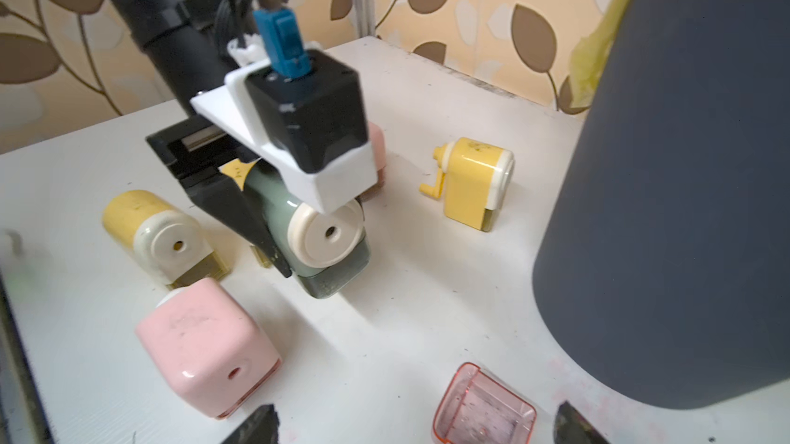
the pink sharpener major axis length:
8 cm
the grey bin distance from lens:
14 cm
less depth (the desk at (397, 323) vs the pink sharpener):
the pink sharpener
camera-to-pink translucent tray distance:
24 cm
